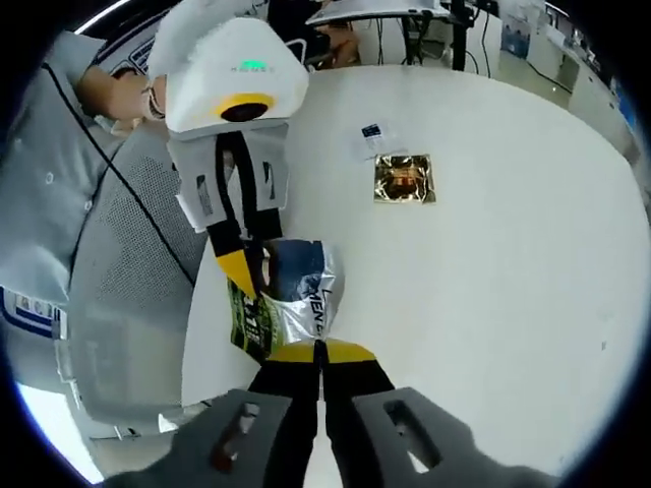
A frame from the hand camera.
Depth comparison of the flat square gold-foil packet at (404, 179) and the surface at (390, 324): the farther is the flat square gold-foil packet at (404, 179).
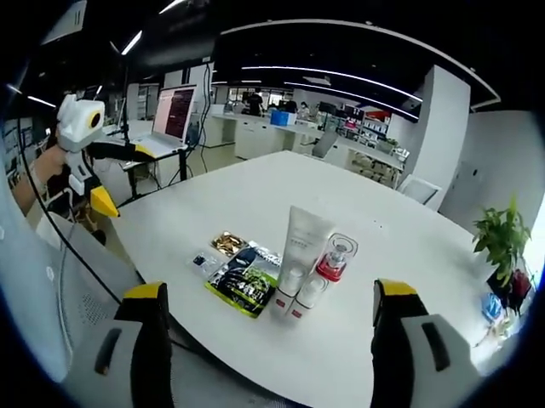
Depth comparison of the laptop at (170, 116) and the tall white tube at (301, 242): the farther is the laptop.
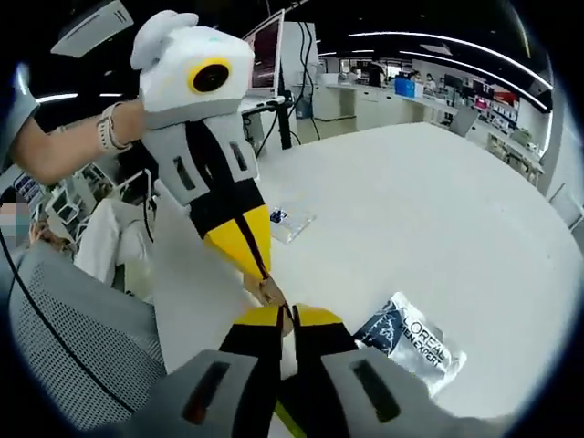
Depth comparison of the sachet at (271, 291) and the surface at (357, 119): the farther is the surface at (357, 119).
